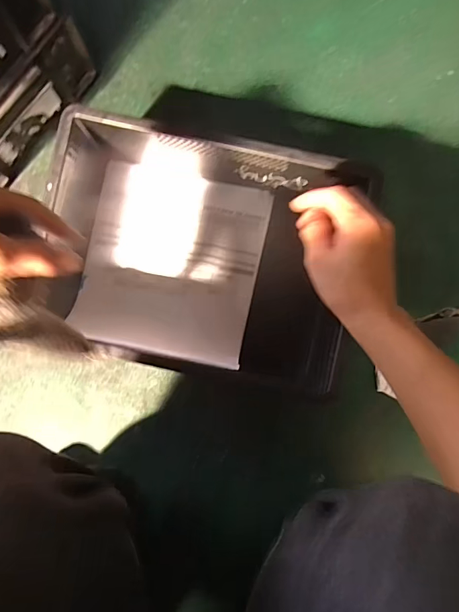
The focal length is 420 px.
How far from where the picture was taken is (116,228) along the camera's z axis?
1.812ft

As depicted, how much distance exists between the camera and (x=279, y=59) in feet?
1.88

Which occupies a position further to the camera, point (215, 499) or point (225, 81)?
point (225, 81)

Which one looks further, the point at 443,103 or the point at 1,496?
the point at 443,103

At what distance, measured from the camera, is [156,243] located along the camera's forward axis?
0.55 meters

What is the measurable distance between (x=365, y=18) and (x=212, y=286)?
425mm

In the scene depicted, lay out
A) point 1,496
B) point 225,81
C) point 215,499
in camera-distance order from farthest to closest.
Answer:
point 225,81 > point 215,499 > point 1,496

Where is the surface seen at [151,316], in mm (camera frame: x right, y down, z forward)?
(-97, 13, 527)

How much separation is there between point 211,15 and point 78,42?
19.1 cm

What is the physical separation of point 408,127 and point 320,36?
0.17 metres

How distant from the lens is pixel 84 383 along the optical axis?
54.3cm

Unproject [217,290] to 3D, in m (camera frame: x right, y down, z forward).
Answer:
(-0.016, -0.020, 0.542)

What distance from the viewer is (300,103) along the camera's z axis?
22.32 inches

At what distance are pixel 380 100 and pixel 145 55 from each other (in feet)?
1.07

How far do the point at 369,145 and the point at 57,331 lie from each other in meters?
0.44

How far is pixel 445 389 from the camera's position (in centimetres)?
28.3

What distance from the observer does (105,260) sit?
1.779 ft

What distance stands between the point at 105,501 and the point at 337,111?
0.54m

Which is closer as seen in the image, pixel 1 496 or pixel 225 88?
pixel 1 496

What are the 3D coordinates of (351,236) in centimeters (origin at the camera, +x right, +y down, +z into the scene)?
(9.0, -5.1, 31.4)

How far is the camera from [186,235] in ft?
1.79

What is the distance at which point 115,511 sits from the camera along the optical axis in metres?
0.23

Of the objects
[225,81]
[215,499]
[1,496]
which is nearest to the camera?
[1,496]
